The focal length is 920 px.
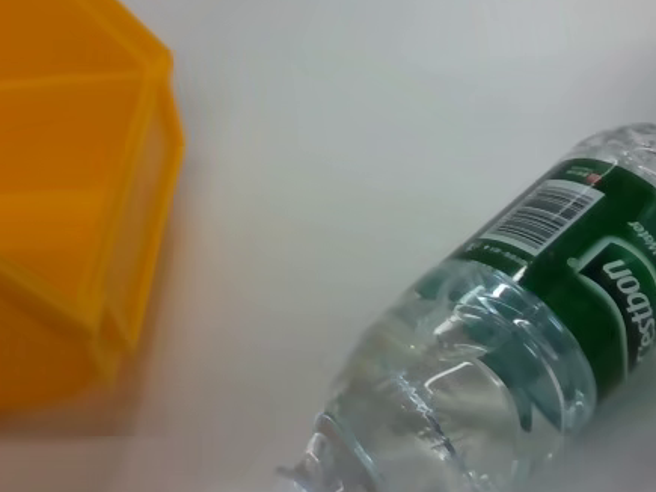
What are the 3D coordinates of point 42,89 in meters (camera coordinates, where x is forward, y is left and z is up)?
(0.356, 0.113, 0.062)

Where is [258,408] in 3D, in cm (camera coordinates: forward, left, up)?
(31.1, 2.3, -5.5)

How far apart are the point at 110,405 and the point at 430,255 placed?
129mm

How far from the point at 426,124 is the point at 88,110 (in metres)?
0.143

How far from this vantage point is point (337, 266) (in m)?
0.350

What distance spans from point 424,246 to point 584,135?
8.6 cm

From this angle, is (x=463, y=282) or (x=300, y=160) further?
(x=300, y=160)

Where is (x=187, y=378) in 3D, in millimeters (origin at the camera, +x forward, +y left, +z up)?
(324, 50, -47)

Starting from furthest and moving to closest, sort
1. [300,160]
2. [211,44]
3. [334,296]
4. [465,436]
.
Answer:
[211,44], [300,160], [334,296], [465,436]

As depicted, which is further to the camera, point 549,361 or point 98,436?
point 98,436

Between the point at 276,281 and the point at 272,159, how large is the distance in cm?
7.1

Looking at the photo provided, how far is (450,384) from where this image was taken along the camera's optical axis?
0.246 metres

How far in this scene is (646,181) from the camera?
0.276 meters

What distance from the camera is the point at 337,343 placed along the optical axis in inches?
12.81

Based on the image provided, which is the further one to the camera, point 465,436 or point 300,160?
point 300,160

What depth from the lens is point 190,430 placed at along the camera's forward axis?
309 millimetres

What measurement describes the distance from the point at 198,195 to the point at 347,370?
0.504ft

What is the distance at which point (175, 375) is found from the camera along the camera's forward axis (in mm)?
326

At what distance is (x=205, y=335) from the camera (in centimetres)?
33.6

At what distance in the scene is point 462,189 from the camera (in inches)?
14.55

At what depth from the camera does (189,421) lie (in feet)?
1.021

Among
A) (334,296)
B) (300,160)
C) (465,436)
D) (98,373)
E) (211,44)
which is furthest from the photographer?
(211,44)

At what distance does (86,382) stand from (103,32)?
0.443 feet
